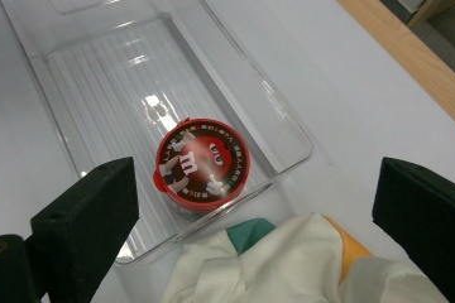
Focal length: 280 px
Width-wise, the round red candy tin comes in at 2.5 inches.
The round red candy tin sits 7.1 inches from the camera.
